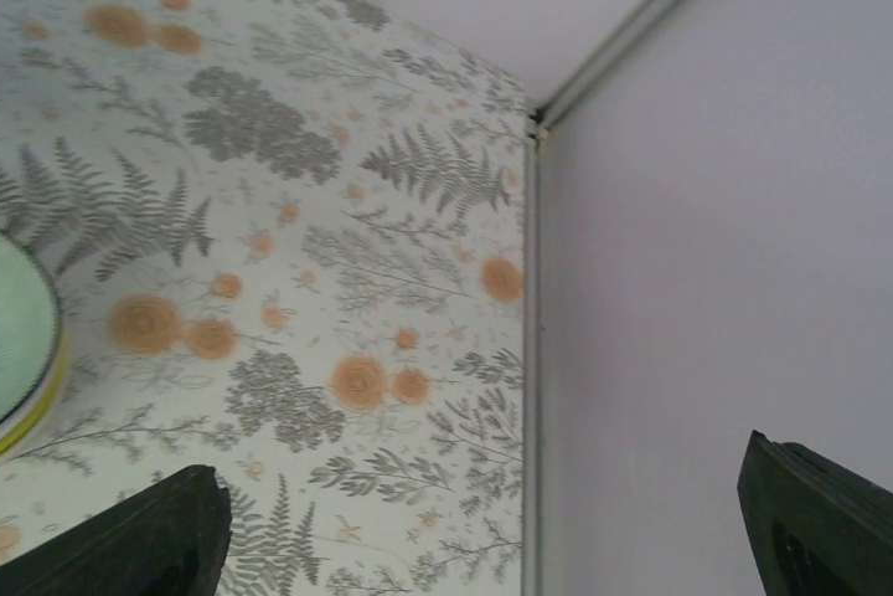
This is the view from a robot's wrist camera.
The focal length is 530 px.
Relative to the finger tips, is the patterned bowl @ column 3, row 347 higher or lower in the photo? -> Higher
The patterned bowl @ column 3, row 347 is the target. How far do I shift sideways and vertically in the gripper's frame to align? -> Left: 0.206 metres / down: 0.043 metres
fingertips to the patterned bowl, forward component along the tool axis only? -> Approximately 0.119 metres
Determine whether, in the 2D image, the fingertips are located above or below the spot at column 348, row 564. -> Above
